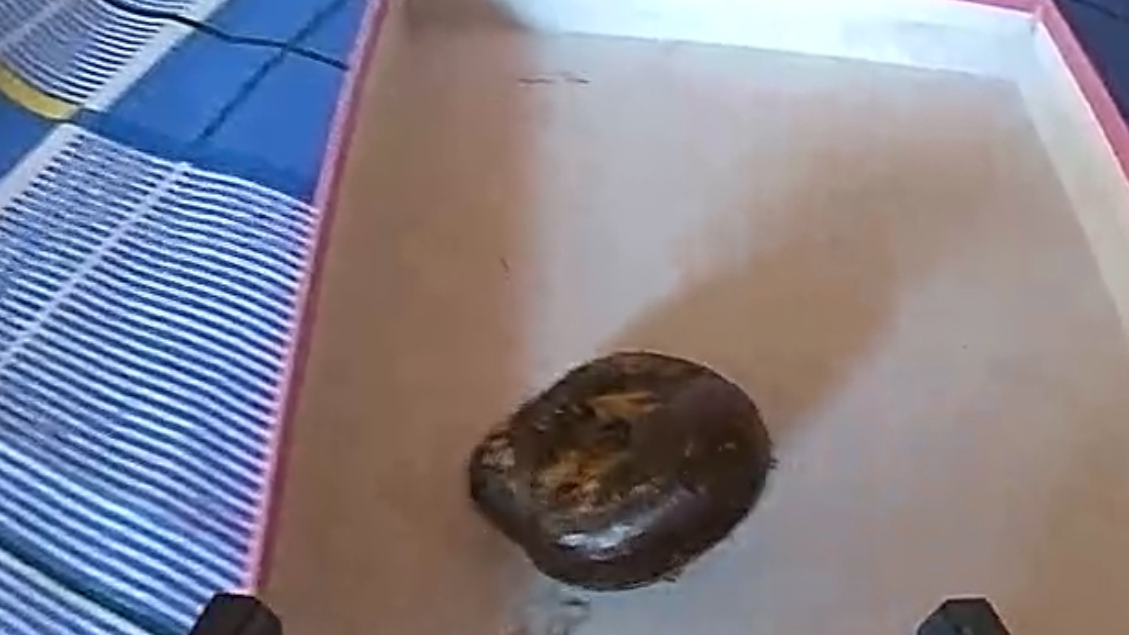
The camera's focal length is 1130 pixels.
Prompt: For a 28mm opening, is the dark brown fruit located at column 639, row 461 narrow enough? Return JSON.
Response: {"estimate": false}

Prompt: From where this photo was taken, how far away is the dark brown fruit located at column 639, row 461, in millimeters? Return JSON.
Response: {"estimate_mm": 178}

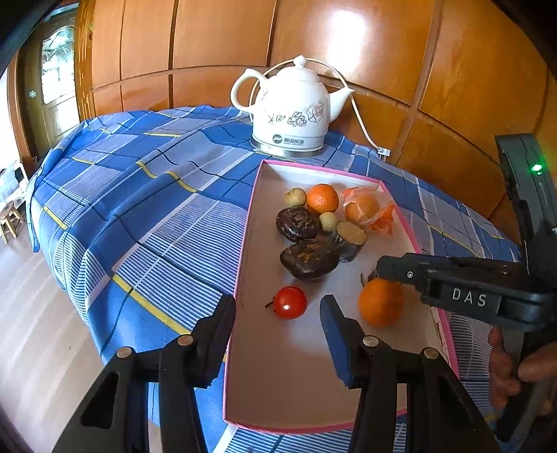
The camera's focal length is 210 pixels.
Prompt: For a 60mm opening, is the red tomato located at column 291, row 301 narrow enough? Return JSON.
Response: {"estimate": true}

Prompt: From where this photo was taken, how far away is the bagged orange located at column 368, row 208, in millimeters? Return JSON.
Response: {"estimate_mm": 217}

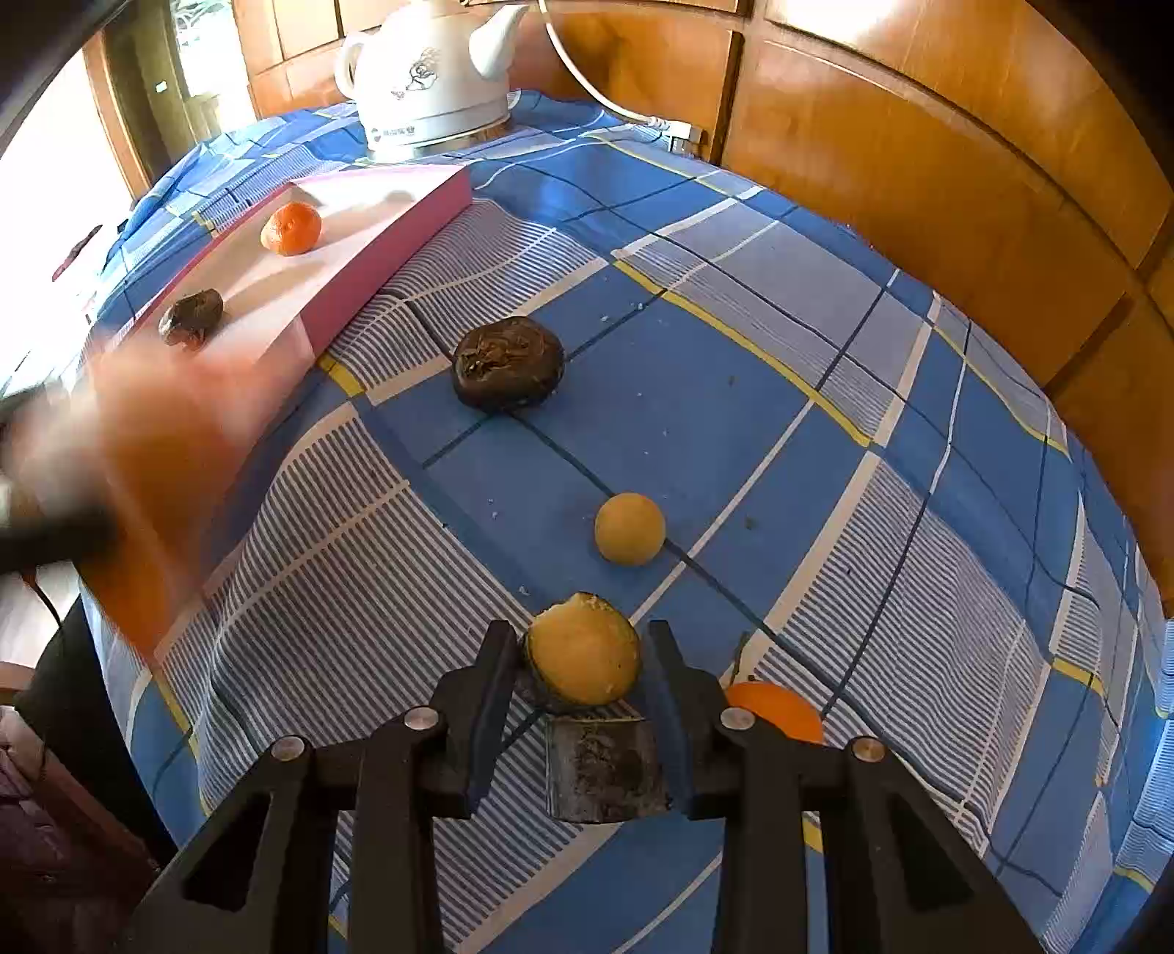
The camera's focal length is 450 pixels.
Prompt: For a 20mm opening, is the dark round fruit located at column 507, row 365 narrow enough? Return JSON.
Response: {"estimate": false}

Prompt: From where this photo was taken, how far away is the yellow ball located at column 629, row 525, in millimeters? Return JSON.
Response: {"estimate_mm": 144}

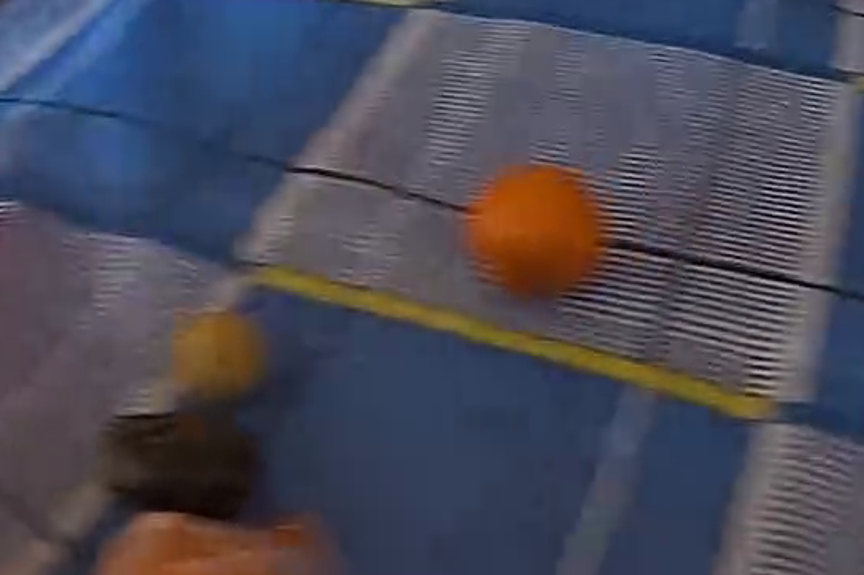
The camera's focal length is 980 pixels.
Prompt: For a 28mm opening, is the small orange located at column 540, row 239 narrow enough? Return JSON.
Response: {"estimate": false}

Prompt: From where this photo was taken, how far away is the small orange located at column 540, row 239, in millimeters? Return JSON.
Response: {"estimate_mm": 271}

